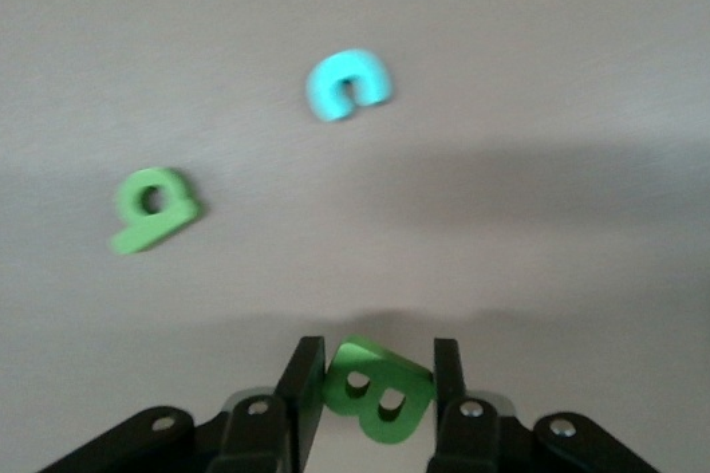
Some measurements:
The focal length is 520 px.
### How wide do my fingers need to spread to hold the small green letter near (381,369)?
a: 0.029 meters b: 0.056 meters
a

